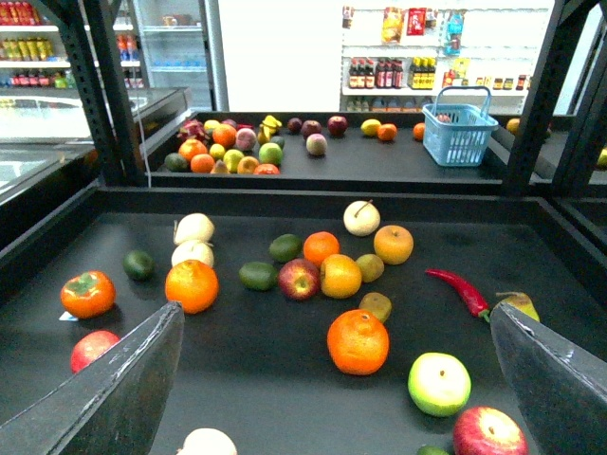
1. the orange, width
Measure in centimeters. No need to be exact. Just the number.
10
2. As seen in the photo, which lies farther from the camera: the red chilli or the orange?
red chilli
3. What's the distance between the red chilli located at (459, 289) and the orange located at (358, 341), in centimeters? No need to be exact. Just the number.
30
